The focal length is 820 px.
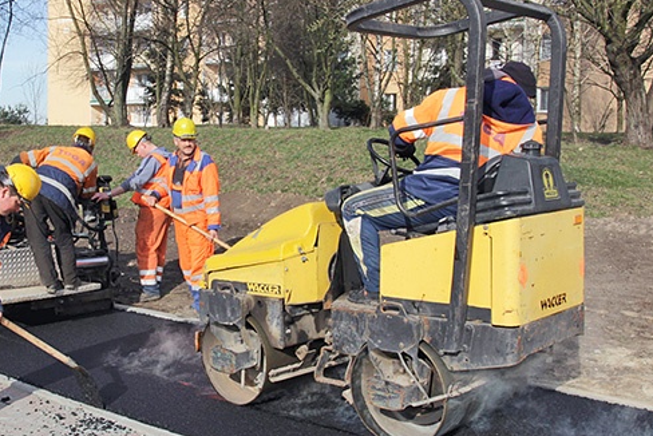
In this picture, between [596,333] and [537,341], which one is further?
[596,333]

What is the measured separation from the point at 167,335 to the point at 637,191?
22.6ft

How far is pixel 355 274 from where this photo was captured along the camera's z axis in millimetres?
4915

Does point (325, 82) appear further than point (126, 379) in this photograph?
Yes

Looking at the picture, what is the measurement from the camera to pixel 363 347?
14.1ft

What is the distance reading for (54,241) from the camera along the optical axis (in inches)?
282

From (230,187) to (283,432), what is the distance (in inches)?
390

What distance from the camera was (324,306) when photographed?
485 centimetres

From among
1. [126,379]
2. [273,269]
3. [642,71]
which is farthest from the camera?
[642,71]

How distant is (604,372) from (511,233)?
2284mm

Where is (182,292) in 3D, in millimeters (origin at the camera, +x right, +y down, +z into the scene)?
(-1519, 784, 8552)

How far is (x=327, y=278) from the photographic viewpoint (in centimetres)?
488

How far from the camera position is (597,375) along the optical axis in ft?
18.3

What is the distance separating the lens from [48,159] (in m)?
7.32

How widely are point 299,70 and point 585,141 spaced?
49.1 ft

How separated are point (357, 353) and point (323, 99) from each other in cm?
2333

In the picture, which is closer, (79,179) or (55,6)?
(79,179)

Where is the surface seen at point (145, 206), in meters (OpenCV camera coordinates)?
(-1.78, -0.11, 7.93)

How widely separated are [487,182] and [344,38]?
64.7ft

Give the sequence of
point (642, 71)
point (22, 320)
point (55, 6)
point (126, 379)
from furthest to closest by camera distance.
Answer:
point (55, 6) → point (642, 71) → point (22, 320) → point (126, 379)

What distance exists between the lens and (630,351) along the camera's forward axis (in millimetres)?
6073

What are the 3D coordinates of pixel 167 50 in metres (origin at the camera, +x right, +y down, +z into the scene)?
(-4.75, -5.04, 24.13)

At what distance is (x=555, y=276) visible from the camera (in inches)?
161
